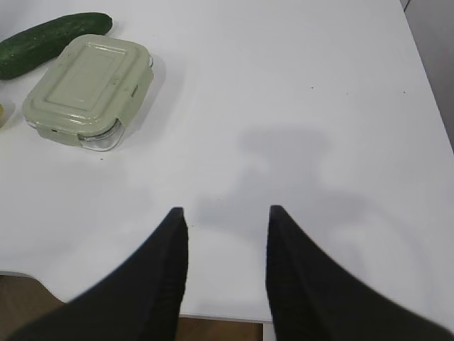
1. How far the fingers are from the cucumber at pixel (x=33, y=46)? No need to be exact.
Right now, the cucumber at pixel (x=33, y=46) is 44cm from the gripper tips.
